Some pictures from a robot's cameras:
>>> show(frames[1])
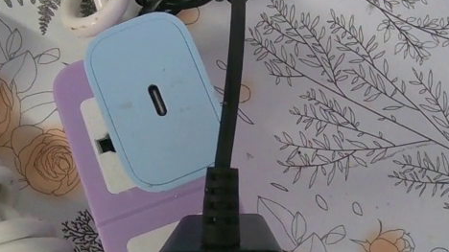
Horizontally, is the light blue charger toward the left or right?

left

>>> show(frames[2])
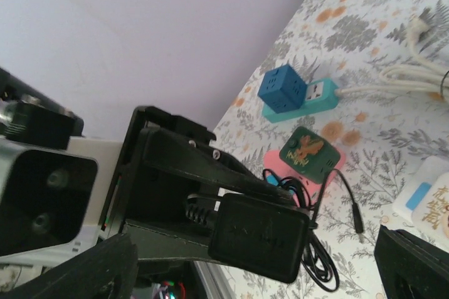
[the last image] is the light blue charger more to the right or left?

right

